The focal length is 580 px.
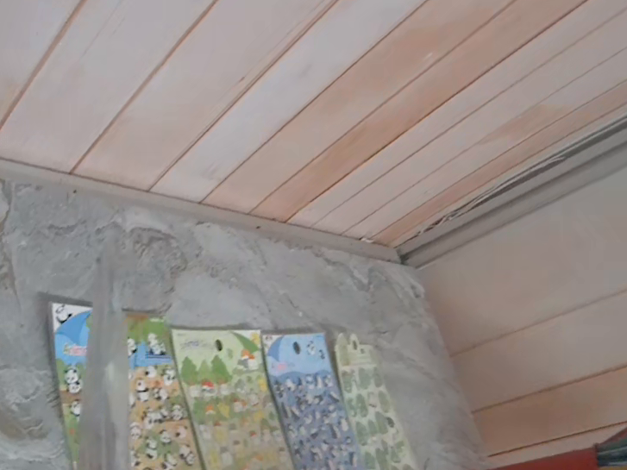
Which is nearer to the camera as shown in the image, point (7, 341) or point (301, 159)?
point (7, 341)

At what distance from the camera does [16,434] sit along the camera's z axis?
9.38 inches

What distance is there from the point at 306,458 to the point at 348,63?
25.8cm

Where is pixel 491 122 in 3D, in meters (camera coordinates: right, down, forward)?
(0.147, -0.087, 0.632)

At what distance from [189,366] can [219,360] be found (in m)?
0.03

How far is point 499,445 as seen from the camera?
0.79m

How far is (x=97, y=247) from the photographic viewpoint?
343 millimetres

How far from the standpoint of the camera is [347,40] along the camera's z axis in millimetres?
422

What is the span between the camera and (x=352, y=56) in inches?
17.27

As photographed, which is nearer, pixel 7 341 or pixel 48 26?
pixel 7 341

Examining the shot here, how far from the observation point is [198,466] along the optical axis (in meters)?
0.33

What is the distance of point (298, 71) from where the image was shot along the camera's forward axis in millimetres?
422

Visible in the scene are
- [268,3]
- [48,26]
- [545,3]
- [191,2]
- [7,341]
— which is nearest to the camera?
[7,341]

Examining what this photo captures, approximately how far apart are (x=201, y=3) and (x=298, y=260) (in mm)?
266

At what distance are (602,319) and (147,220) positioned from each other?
0.56 meters

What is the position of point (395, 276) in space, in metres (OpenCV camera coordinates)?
(0.085, 0.049, 0.733)

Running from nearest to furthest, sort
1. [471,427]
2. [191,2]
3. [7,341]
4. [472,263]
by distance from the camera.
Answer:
1. [7,341]
2. [191,2]
3. [471,427]
4. [472,263]

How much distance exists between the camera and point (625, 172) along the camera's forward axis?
0.78 m

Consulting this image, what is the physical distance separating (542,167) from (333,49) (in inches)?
16.97

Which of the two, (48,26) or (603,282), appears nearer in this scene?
(48,26)

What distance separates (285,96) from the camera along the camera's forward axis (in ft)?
1.43

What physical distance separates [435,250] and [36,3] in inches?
24.68

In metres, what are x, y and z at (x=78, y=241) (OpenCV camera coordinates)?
(-0.138, 0.001, 0.331)
